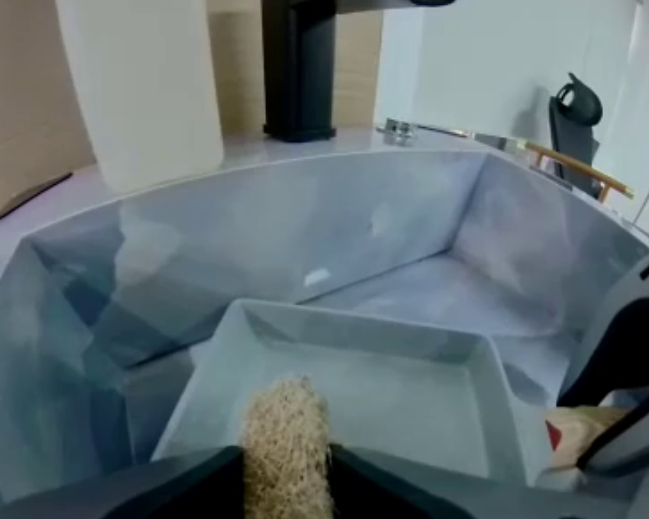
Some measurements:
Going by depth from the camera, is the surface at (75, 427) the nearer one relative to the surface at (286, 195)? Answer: Yep
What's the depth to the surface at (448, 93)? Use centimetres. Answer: 73.6
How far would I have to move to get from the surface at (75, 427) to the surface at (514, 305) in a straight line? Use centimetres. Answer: 38.7
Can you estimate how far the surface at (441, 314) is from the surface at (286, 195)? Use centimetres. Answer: 18.6
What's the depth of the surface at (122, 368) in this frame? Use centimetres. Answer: 16.0
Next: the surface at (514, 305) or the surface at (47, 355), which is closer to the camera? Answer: surface at (47, 355)
